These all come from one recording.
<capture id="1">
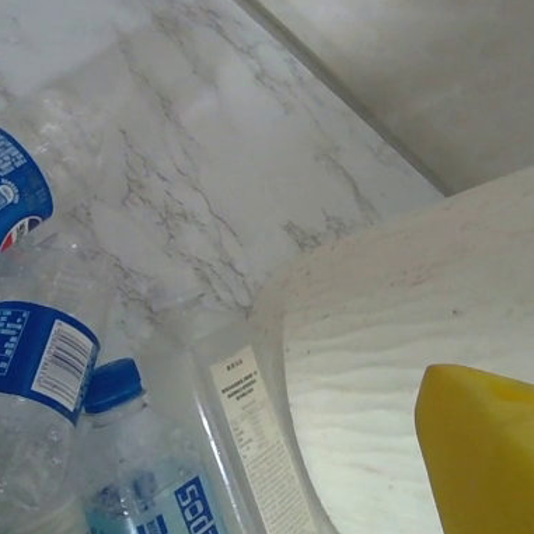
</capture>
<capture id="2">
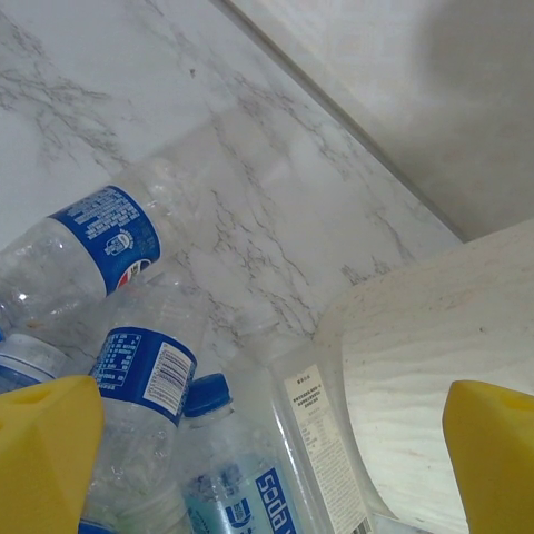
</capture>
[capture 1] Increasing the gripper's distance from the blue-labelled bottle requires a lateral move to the right.
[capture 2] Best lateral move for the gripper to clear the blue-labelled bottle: right.
